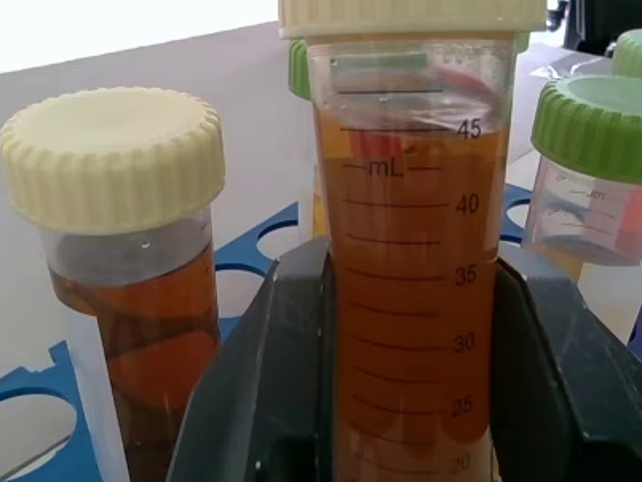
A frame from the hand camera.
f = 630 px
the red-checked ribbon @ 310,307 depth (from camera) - Red-checked ribbon not visible.
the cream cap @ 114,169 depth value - 9.5 cm.
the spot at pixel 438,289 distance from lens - 7.9 cm.
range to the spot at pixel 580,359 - 6.6 cm.
